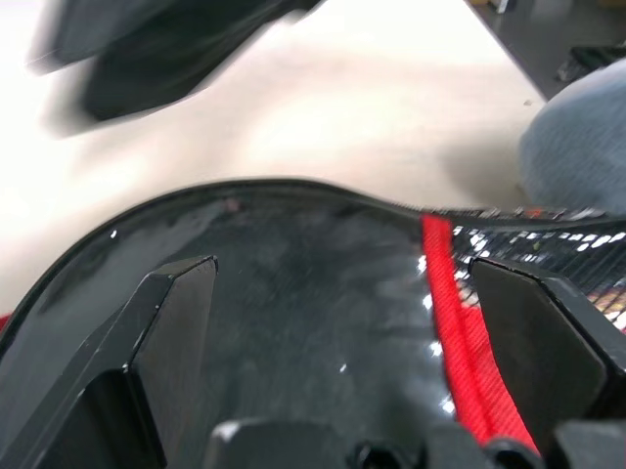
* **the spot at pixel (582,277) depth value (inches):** 6.0
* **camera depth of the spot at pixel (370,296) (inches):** 6.2
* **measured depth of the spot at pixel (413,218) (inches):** 7.0
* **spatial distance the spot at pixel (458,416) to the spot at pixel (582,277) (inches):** 3.1
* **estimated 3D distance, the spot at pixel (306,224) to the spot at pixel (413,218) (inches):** 1.9
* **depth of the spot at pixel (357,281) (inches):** 6.4
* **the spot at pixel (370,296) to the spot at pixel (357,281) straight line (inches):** 0.3
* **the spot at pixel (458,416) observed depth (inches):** 4.9
